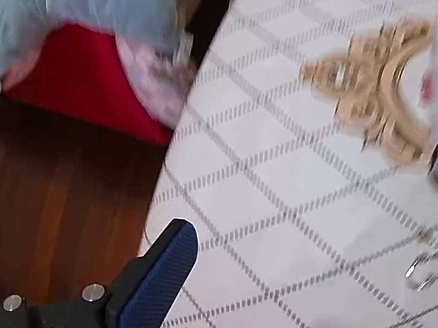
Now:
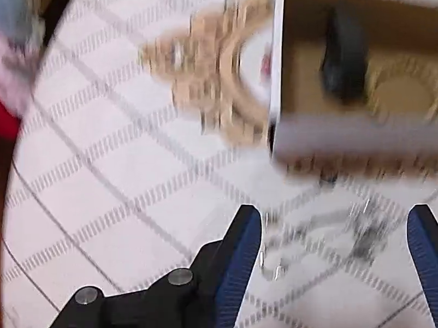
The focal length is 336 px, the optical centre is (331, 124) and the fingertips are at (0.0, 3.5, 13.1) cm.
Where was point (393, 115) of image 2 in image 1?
out of view
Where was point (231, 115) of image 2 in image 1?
[392, 135]
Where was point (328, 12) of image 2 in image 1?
out of view
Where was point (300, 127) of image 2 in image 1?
out of view
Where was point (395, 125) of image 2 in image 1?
out of view
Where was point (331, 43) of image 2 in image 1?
out of view
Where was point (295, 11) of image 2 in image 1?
out of view
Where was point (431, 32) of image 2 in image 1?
out of view
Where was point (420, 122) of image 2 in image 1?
out of view
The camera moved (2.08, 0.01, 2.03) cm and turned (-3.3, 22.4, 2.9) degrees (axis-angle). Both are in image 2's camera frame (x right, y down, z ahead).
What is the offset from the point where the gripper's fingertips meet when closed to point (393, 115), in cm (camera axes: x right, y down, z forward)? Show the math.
In image 1: out of view, so can't triangulate
Depth by eye ≈ 29.4 cm
Right of the camera = (x − centre x) × depth ÷ focal length = (393 − 331) × 29.4 ÷ 336 = 5.4 cm
Down from the camera = (y − centre y) × depth ÷ focal length = (115 − 124) × 29.4 ÷ 336 = -0.8 cm
Offset = (right, down, depth) − fingertips = (5.4, -0.8, 29.4) − (0.0, 3.5, 13.1) = (5.4, -4.3, 16.3) cm
Would the fingertips close on that exact spot? no
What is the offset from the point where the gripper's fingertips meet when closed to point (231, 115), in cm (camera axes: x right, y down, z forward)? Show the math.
In image 1: (392, 135)
Lens distortion: too large to triangulate
Depth by eye ≈ 26.6 cm
Right of the camera ≈ -8.2 cm
Down from the camera ≈ -0.7 cm
Offset = (right, down, depth) − fingertips = (-8.2, -0.7, 26.6) − (0.0, 3.5, 13.1) = (-8.2, -4.2, 13.5) cm
Would the fingertips close on that exact spot? no
